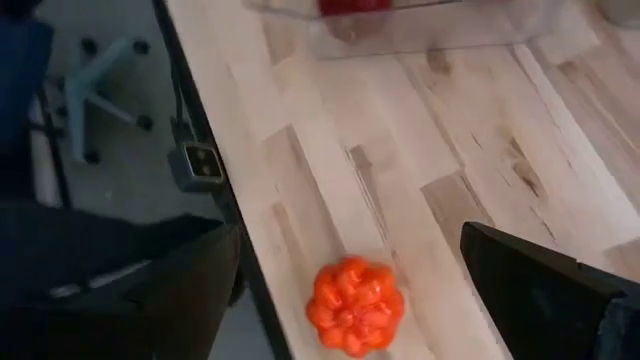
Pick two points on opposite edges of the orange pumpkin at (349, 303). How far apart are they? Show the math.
Actual span ≈ 7.1 cm
Edges: (314, 292), (399, 321)
Apparent span = √((399 − 314)² + (321 − 292)²) = 90 px
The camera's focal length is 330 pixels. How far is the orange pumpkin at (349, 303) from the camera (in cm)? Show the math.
Depth = focal length × actual span ÷ apparent span = 330 × 7.1 ÷ 90 = 26.0 cm
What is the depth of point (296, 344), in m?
0.323
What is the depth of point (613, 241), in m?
0.243
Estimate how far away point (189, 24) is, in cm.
40.9
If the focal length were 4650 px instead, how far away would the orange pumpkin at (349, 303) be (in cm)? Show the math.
Depth = focal length × actual span ÷ apparent span = 4650 × 7.1 ÷ 90 = 366.8 cm
